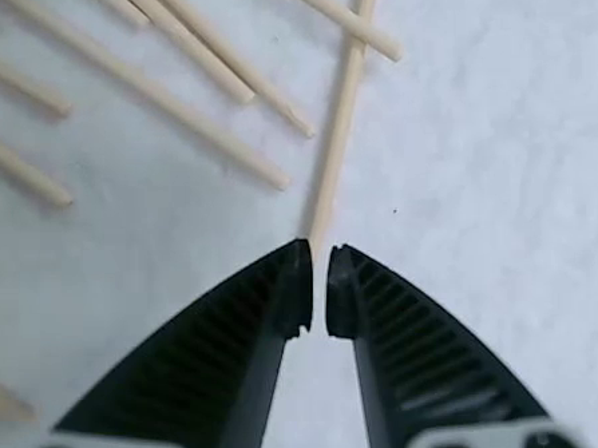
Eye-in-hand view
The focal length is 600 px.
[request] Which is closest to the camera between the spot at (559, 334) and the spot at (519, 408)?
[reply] The spot at (519, 408).
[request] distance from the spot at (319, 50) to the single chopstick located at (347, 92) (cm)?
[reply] About 1.7 centimetres.
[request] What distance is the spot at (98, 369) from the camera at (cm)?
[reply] About 17.5 centimetres.
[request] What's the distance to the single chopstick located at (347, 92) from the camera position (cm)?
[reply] About 18.8 centimetres.
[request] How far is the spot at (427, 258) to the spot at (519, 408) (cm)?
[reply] About 10.1 centimetres.
